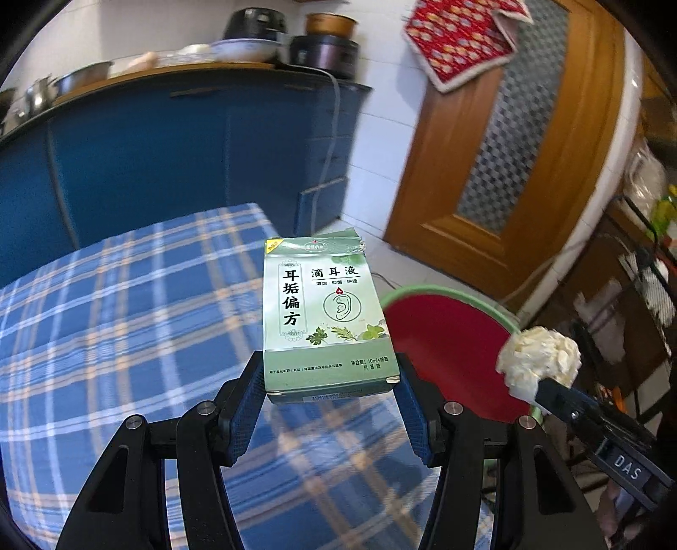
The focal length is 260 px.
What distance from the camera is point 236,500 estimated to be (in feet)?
0.393

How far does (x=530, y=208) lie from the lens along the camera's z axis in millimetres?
870

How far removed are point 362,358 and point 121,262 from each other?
32.6cm

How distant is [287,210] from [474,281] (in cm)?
97.3

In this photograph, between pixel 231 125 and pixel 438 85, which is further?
pixel 438 85

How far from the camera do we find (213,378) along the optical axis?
0.183 m

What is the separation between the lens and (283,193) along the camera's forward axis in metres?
0.958

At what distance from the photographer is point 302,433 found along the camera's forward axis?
6.50 inches

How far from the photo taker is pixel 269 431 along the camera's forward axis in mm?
162

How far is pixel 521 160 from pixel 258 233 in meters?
1.105

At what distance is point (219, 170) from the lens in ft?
2.119

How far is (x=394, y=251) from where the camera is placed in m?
1.358

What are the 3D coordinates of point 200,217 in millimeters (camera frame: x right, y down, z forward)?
(-196, -105, 342)

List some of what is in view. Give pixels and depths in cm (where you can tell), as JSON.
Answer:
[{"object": "bin", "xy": [448, 338], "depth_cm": 38.3}, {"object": "green medicine box", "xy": [328, 313], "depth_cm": 11.8}, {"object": "bench", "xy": [105, 317]}, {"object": "paper ball", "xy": [537, 359], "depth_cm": 12.6}]

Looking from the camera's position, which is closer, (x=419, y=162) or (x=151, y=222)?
(x=151, y=222)

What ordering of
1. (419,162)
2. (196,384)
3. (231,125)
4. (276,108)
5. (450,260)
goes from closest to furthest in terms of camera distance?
(196,384) → (231,125) → (276,108) → (419,162) → (450,260)

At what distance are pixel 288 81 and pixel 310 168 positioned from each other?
0.419 metres

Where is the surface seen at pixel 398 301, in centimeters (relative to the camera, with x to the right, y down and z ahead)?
(8.3, 1.6, 32.5)
